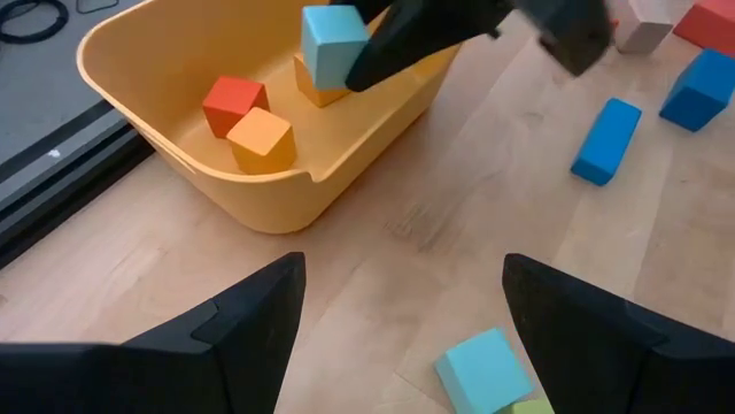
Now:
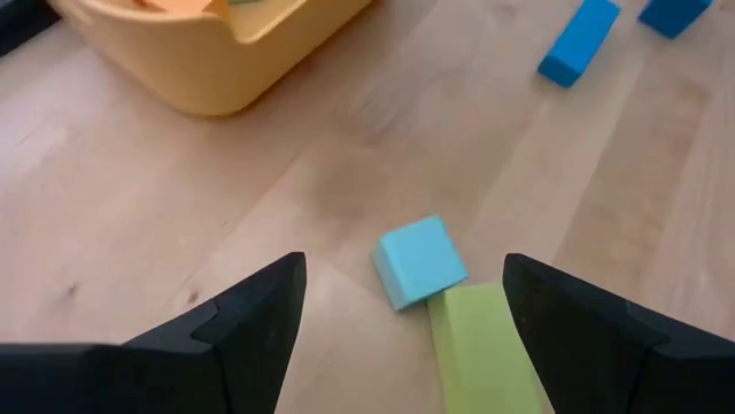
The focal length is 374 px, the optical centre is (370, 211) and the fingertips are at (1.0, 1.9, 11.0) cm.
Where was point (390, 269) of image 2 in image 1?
[457, 383]
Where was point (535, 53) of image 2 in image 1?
[566, 154]
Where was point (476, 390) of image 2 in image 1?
out of view
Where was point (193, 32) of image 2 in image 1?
[281, 184]
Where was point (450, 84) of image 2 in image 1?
[491, 188]
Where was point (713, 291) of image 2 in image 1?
out of view
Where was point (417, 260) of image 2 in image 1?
[483, 374]
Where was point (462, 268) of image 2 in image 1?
[527, 382]
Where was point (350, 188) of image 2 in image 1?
[409, 295]
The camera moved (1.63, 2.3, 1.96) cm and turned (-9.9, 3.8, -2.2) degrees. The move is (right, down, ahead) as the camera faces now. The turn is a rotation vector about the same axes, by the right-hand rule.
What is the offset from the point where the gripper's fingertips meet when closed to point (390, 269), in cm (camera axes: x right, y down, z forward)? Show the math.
In image 1: (457, 383)
Lens distortion: small
Without the rotation = (457, 383) rotated by (9.9, -3.8, 2.2) degrees = (422, 311)
Disparity in y = 311 - 269 = 42 px
Pixels from centre = 311 - 211 = 100 px
Depth = (focal length * move down - pixels from centre * move ahead) / disparity = (374 * 2.3 - 100 * 1.96) / 42 = (860.2 - 196) / 42 = 664.2 / 42 = 15.8 cm
Right of the camera = (x - centre x) * depth / focal length = (390 - 370) * 15.8 / 374 = 0.8 cm
Down from the camera = (y - centre y) * depth / focal length = (269 - 211) * 15.8 / 374 = 2.5 cm
Offset = (right, down, depth) - fingertips = (0.8, 2.5, 15.8) - (1.0, 1.9, 11.0) = (-0.2, 0.6, 4.8) cm
Between the fingers? no
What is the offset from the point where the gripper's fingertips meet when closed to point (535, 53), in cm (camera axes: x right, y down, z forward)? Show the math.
In image 1: (566, 154)
Lens distortion: small
Without the rotation = (566, 154) rotated by (9.9, -3.8, 2.2) degrees = (546, 96)
Disparity in y = 96 - 53 = 43 px
Pixels from centre = 96 - 211 = -115 px
Depth = (focal length * move down - pixels from centre * move ahead) / disparity = (374 * 2.3 - (-115) * 1.96) / 43 = (860.2 - (-225.4)) / 43 = 1085.6 / 43 = 25.2 cm
Right of the camera: about 11.2 cm
Down from the camera: about -10.7 cm
Offset = (right, down, depth) - fingertips = (11.2, -10.7, 25.2) - (1.0, 1.9, 11.0) = (10.2, -12.6, 14.2) cm
Between the fingers? no
